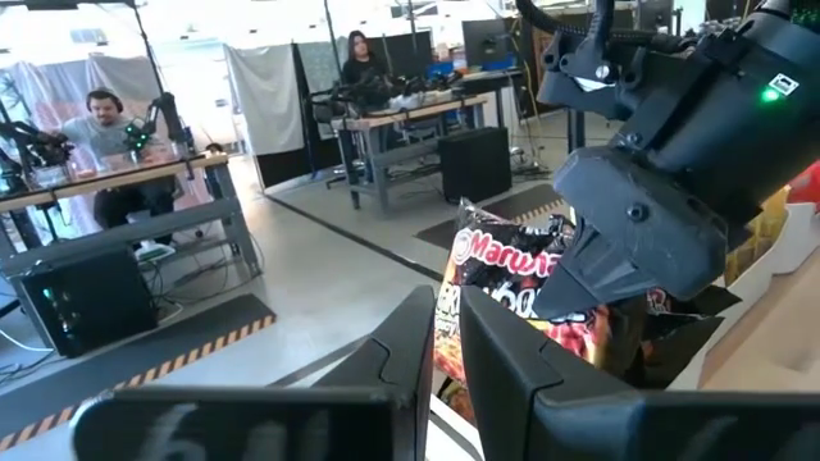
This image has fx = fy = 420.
**Estimate the left/right move needed to align the gripper with the dark packet near column 506, row 288.**
1.5 inches right

**How far in front of the tool tip does the dark packet near column 506, row 288 sit along the tool axis, ignoring sideways offset?**
3.8 inches

